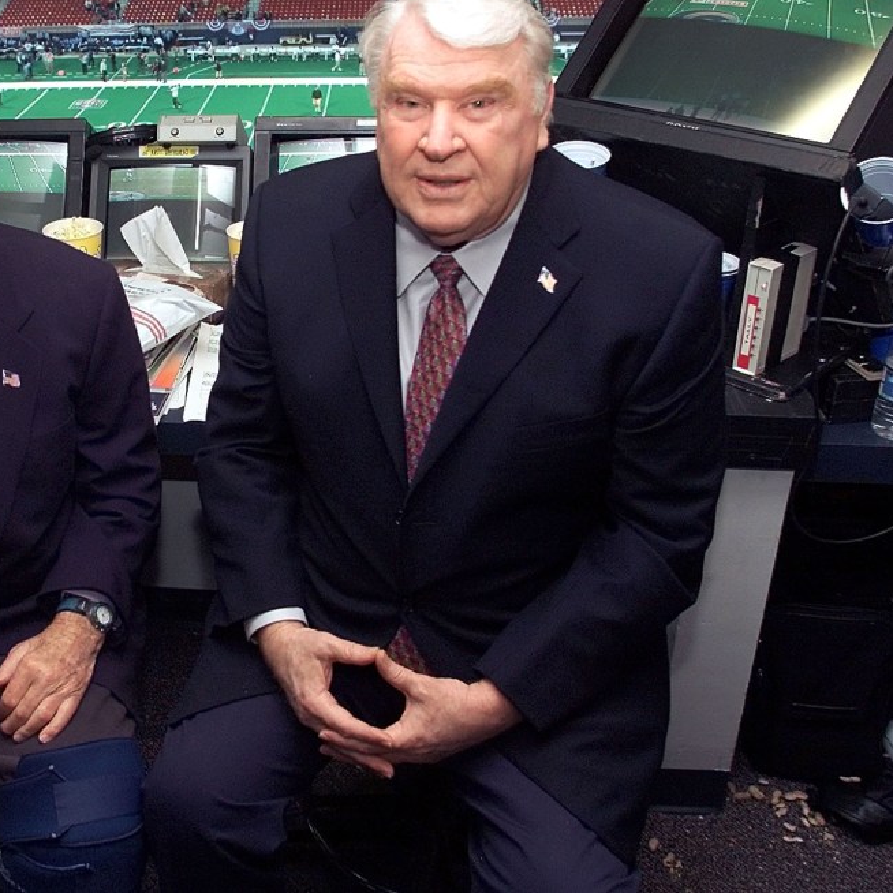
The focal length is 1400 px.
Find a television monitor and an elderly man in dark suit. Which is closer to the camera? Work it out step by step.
Television monitor: pixel (172, 189), depth: about 246.8 cm
Elderly man in dark suit: pixel (448, 473), depth: about 166.0 cm
Compare the depths: 166.0 < 246.8
Closer: elderly man in dark suit
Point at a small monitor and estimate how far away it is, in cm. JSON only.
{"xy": [754, 44], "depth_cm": 217.4}
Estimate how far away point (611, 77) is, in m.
2.235
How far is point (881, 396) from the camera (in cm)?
190.7
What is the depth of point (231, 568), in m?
1.781
